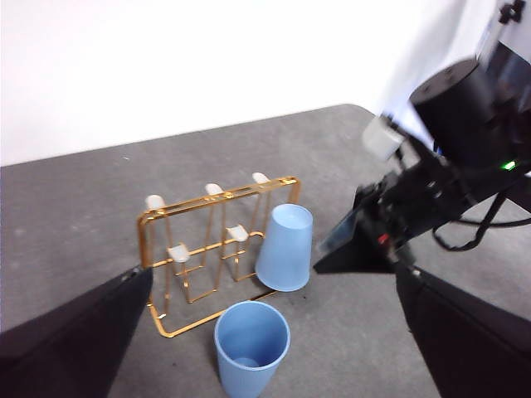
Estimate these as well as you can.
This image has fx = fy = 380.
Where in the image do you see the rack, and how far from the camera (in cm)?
(216, 196), 48.8cm

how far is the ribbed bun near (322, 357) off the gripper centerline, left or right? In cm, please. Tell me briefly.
The camera can't see the ribbed bun from here.

